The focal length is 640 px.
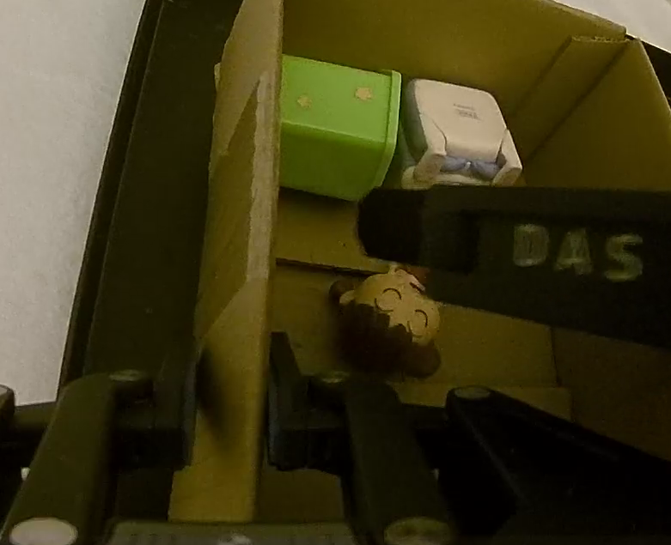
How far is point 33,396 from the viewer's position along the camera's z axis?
0.647 feet

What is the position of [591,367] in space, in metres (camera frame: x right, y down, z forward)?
(0.103, 0.040, 0.241)

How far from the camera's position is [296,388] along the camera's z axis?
0.109 m

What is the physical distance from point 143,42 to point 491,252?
205mm

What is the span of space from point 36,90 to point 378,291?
166 mm

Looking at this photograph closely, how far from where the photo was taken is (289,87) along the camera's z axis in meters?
0.217

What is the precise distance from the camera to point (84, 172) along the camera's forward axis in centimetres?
23.8

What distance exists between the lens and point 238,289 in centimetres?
13.8

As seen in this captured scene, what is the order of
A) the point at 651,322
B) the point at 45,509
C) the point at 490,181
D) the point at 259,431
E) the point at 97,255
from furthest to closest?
the point at 490,181 > the point at 97,255 > the point at 259,431 > the point at 651,322 > the point at 45,509

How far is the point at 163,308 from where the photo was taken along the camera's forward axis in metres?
0.225

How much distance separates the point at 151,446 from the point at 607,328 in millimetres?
72

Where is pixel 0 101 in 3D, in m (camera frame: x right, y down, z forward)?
(-0.140, -0.070, 0.237)

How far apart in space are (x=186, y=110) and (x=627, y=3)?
1.216ft

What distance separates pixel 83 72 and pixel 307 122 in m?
0.114

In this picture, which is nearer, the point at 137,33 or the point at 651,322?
the point at 651,322

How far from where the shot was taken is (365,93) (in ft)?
0.742

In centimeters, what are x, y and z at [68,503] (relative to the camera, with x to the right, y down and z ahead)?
(-2.8, 2.6, 6.2)

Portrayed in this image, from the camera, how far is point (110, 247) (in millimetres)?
227

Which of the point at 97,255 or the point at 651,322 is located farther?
the point at 97,255

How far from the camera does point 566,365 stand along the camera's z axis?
25.6cm

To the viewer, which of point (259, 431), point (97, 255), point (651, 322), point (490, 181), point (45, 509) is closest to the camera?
point (45, 509)

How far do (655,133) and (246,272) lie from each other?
0.582 ft

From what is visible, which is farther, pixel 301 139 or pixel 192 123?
pixel 192 123
